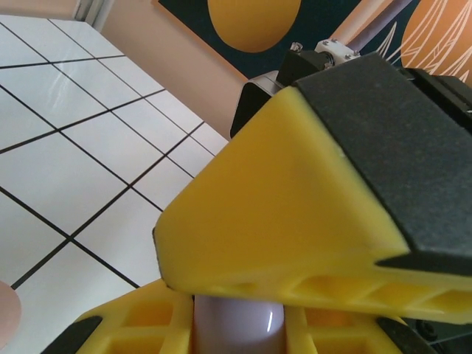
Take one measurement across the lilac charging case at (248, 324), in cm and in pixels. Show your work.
Real size ≈ 2.0 cm
Opposite edges: (194, 324), (283, 324)
Size in the image = 283 - 194 = 89 px
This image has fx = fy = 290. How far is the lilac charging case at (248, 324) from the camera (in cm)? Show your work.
Distance = focal length · real size / size in the image = 290 · 2.0 / 89 = 6.5 cm
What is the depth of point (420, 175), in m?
0.047
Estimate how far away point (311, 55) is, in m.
0.158
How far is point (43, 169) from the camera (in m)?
0.278
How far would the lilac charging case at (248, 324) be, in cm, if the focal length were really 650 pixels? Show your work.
Distance = focal length · real size / size in the image = 650 · 2.0 / 89 = 14.6 cm
